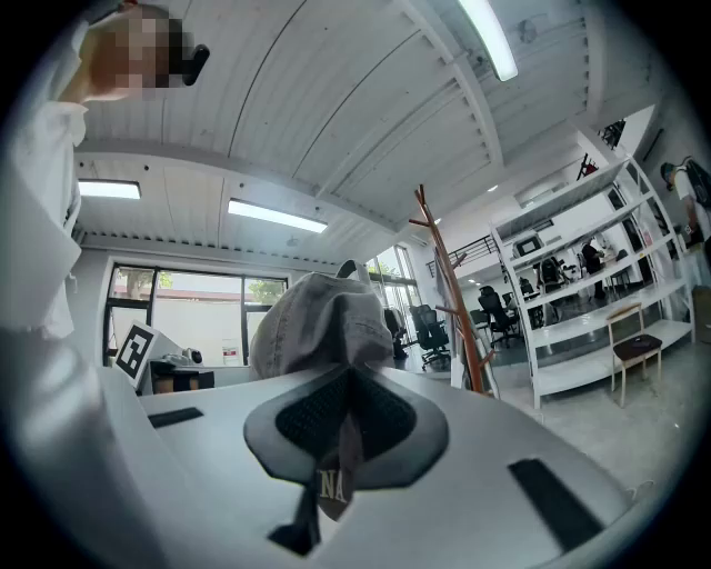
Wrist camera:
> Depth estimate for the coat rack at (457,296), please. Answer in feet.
1.9 feet
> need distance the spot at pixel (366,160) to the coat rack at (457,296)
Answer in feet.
5.9 feet
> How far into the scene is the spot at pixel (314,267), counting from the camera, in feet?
12.9 feet
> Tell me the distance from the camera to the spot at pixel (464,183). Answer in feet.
6.7 feet
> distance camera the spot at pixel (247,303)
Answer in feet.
10.0 feet
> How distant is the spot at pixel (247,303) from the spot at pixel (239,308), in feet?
0.6 feet
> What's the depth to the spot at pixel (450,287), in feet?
2.0 feet
